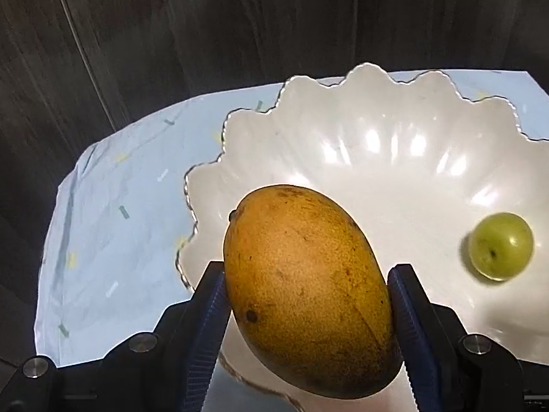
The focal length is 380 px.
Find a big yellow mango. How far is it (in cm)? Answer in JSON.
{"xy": [310, 289], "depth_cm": 9.9}
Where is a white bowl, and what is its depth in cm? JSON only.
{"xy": [394, 149], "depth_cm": 32.0}
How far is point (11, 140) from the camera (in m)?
0.314
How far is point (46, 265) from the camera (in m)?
0.256
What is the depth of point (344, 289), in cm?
10.1
